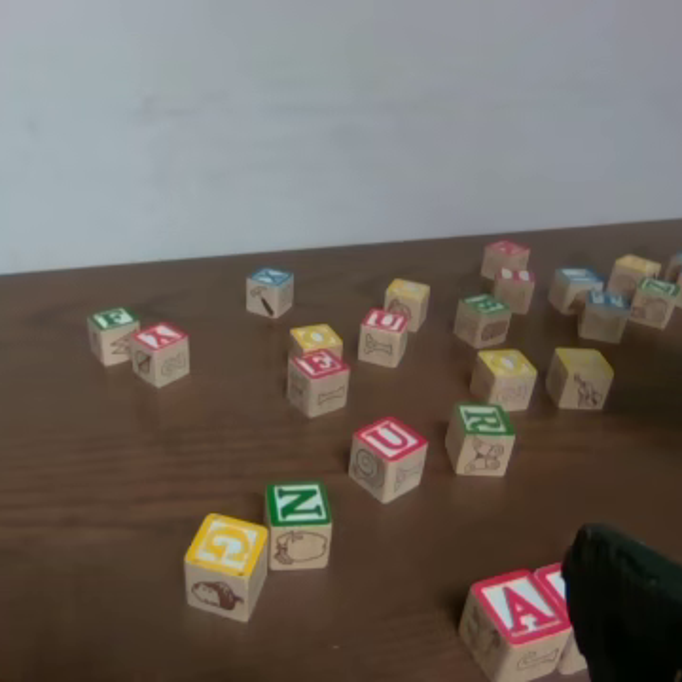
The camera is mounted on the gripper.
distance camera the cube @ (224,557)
approx. 10.5in
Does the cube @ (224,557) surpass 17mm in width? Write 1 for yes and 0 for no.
1
